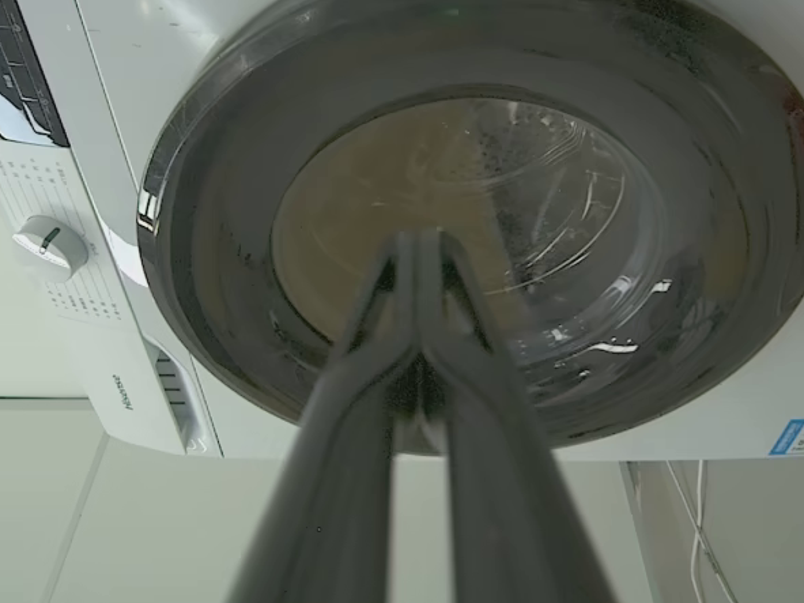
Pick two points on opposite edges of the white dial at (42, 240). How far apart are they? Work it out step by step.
True size: about 5.2 cm
Opposite edges: (25, 223), (73, 271)
Apparent size = sqrt((73 - 25)^2 + (271 - 223)^2) = 68 px
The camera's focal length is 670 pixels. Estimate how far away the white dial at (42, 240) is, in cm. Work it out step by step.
Distance from the camera = focal length * true size / apparent size = 670 * 5.2 / 68 = 51.2 cm
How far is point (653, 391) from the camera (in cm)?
58.8
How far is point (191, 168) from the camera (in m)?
0.416
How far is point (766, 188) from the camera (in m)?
0.427
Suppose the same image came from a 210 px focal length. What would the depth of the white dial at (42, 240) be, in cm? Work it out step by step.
Distance from the camera = focal length * true size / apparent size = 210 * 5.2 / 68 = 16.1 cm
